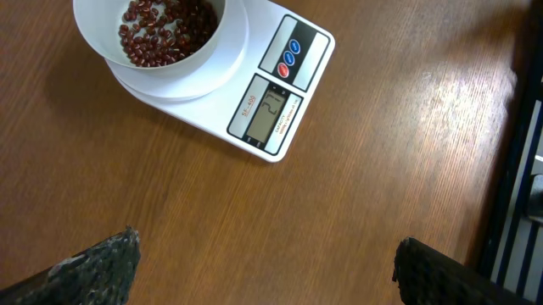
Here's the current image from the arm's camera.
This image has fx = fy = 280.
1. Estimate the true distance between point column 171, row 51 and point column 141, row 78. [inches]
1.5 in.
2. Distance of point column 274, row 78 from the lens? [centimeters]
28.0 cm.
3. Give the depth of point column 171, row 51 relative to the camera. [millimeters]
252 mm.
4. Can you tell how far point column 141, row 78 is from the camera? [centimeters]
25.4 cm.
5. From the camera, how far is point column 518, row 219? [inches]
10.6 in.
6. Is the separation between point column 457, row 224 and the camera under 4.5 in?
No.
